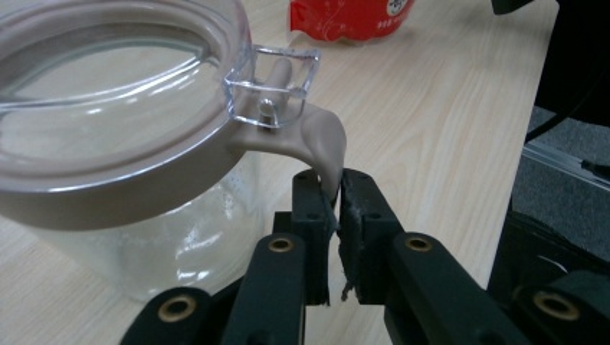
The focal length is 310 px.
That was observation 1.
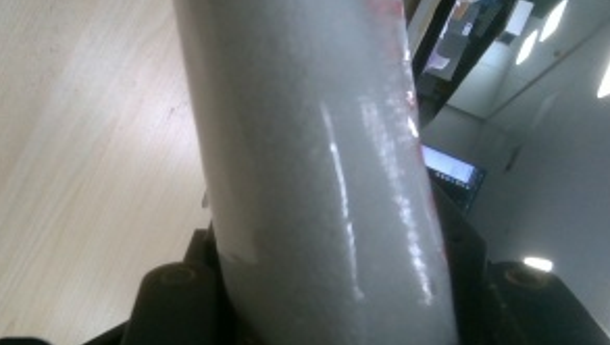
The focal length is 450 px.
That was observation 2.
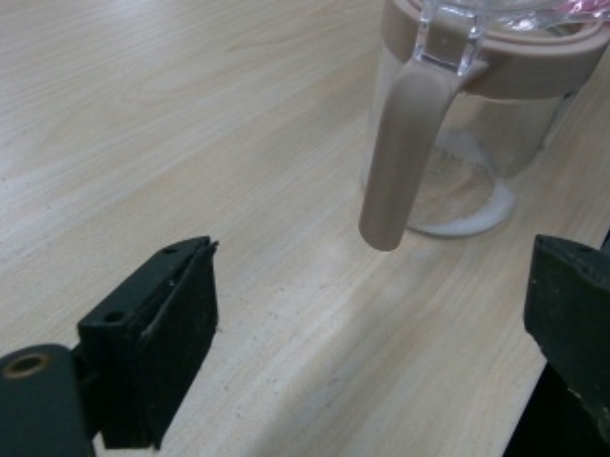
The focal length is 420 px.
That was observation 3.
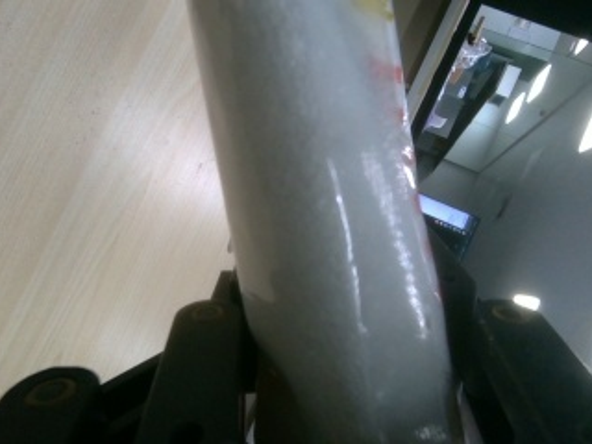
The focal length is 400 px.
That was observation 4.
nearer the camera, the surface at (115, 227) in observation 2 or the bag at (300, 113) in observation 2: The bag at (300, 113) in observation 2
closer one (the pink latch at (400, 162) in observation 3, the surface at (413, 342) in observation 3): The pink latch at (400, 162) in observation 3
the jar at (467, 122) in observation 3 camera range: 13.9 cm
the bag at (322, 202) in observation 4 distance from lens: 6.5 cm
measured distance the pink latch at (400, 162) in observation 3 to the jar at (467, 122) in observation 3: 3.5 cm
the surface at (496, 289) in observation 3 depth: 17.1 cm
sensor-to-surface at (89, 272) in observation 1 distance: 13.1 cm
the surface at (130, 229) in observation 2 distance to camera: 38.8 cm
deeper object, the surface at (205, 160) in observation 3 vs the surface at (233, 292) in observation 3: The surface at (205, 160) in observation 3
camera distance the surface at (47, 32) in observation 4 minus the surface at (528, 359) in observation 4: 11.6 cm
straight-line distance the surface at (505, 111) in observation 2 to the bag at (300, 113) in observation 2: 444.2 cm
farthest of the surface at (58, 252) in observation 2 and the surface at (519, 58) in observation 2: The surface at (519, 58) in observation 2
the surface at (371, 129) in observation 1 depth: 20.3 cm
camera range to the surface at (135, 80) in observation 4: 24.6 cm
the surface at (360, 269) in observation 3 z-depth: 17.7 cm
